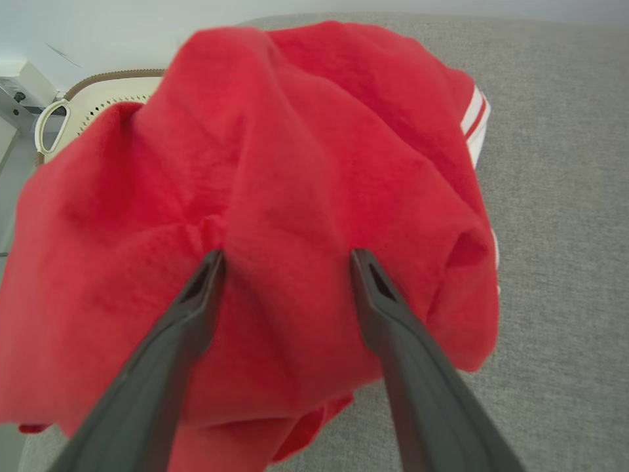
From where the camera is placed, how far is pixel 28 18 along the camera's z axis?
0.399m

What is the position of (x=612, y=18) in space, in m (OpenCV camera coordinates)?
(0.283, -0.206, 0.307)

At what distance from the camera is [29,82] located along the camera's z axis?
0.513 metres

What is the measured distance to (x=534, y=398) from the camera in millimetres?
142

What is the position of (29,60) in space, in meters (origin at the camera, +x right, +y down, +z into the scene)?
(-0.497, -0.307, 0.490)

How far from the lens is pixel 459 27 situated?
0.324m

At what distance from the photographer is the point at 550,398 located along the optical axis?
141mm

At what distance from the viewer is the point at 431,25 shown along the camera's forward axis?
34.7 centimetres

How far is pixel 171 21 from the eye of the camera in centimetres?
38.0

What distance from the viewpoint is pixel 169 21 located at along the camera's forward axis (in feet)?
1.247

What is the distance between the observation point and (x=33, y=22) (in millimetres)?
407
